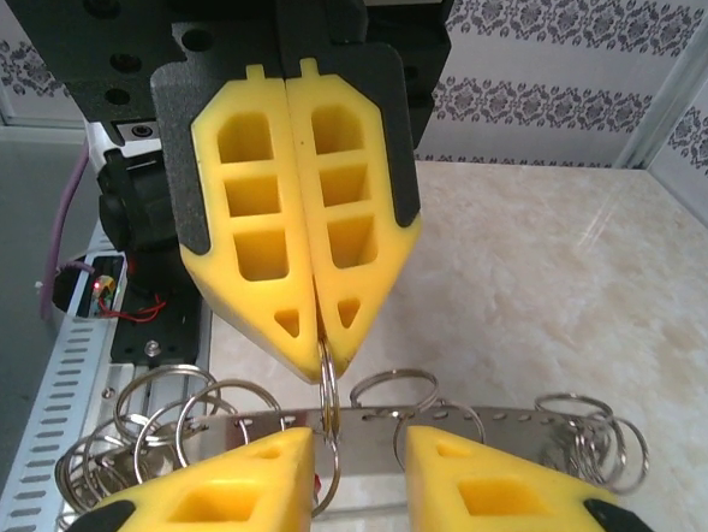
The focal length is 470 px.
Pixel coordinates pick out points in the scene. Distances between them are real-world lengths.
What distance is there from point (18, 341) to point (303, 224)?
417mm

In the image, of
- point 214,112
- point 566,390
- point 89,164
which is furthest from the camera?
point 89,164

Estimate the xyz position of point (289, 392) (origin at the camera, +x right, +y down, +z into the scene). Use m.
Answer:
(-0.055, 0.108, 0.402)

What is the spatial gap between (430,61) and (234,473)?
0.118 meters

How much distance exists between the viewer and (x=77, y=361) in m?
0.396

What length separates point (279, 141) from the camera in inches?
3.81

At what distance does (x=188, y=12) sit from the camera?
0.332 feet

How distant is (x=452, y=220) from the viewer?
619 mm

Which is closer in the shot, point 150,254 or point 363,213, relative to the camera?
point 363,213

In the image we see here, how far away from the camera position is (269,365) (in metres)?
0.420

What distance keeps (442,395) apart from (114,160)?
332 mm

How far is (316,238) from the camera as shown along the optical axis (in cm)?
9.8

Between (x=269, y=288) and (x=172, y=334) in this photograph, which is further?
(x=172, y=334)

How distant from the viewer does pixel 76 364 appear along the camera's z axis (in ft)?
1.294

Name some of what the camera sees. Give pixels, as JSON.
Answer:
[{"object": "keyring", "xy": [331, 407]}]

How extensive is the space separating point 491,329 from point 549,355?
0.063 m

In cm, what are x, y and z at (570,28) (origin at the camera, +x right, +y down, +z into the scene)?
(31.5, -34.6, 68.3)

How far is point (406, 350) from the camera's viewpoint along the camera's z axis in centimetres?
45.4
